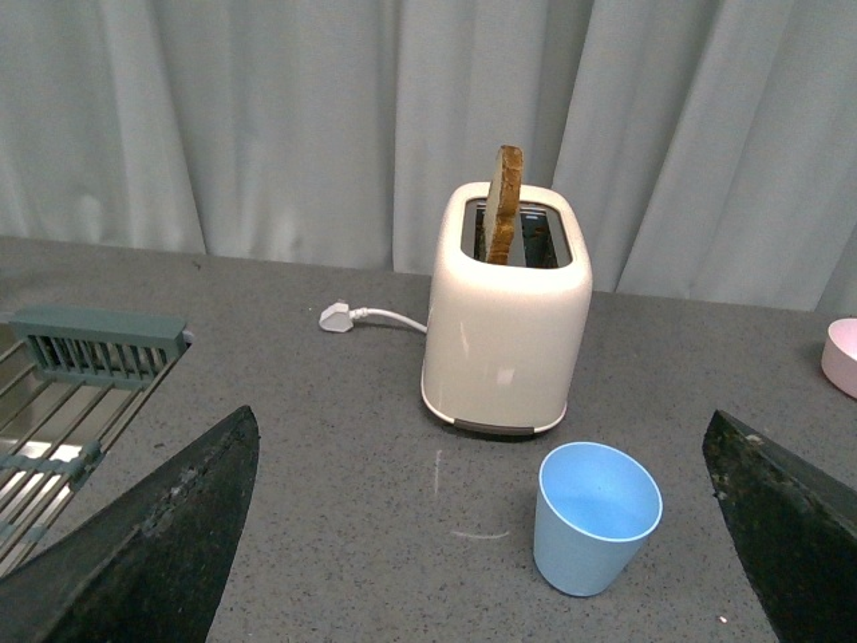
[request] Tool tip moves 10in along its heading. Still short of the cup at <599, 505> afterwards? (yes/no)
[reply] No.
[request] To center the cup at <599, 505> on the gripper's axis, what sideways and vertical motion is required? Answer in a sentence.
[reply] Aligning the claw with the cup at <599, 505> in the end effector's frame takes 0.117m to the right and 0.238m down.
